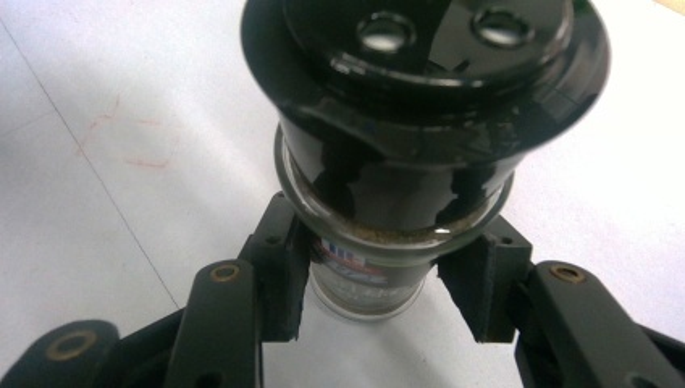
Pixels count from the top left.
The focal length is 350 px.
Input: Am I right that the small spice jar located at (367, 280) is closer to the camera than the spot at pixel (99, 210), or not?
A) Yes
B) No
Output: A
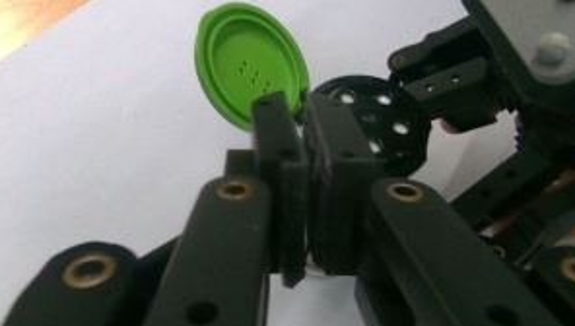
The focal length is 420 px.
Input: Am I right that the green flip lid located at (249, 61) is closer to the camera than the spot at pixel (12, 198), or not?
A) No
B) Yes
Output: B
